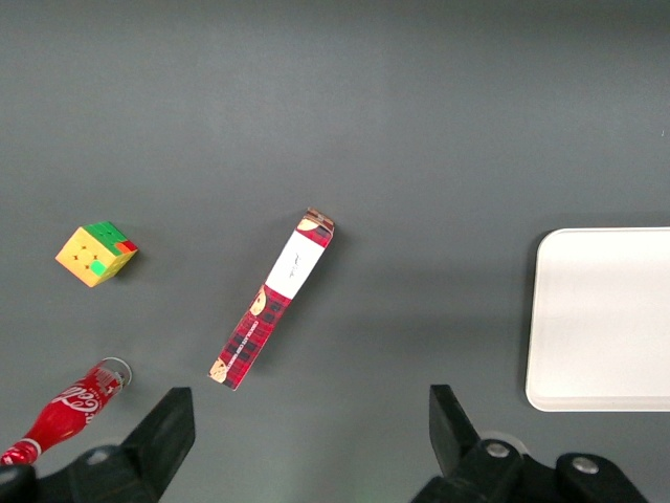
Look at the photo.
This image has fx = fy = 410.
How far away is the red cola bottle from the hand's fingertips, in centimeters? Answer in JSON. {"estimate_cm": 44.3}
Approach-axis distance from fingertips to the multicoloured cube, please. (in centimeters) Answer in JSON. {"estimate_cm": 33.6}
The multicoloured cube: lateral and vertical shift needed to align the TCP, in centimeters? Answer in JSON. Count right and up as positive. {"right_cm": -28.1, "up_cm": 0.1}
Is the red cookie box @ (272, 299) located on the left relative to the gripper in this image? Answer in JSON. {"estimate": true}
